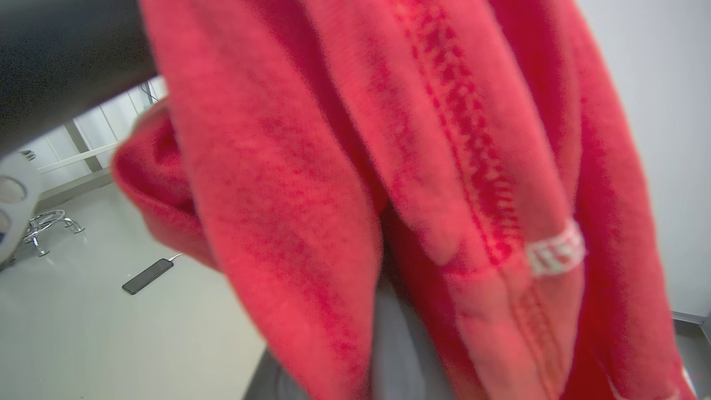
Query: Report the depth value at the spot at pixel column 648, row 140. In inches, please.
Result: 15.8 in.
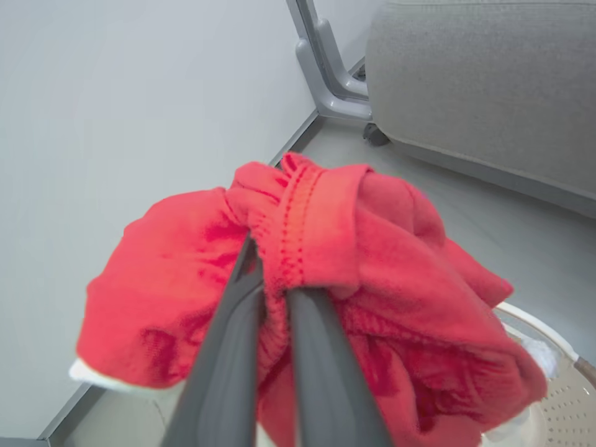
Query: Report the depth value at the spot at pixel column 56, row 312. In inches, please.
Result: 20.0 in.
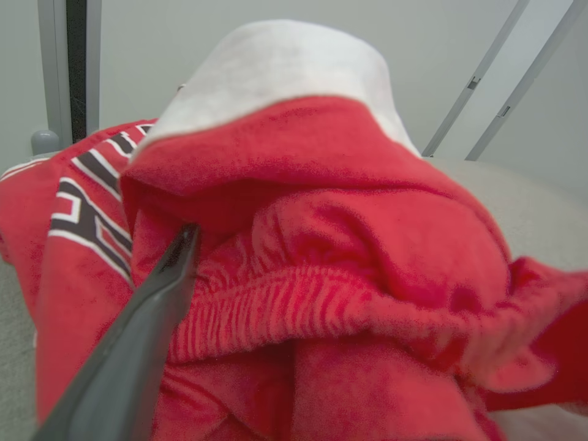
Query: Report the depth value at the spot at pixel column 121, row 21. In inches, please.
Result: 15.9 in.
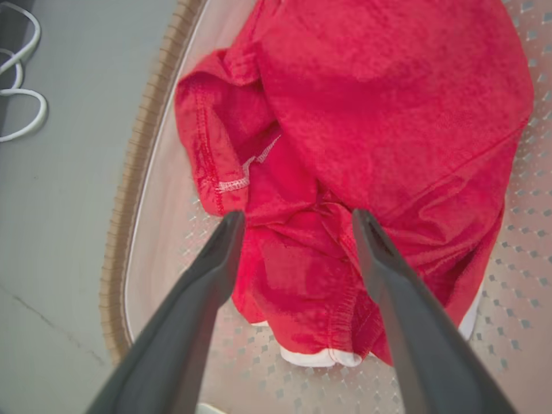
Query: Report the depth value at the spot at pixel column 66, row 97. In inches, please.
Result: 16.2 in.
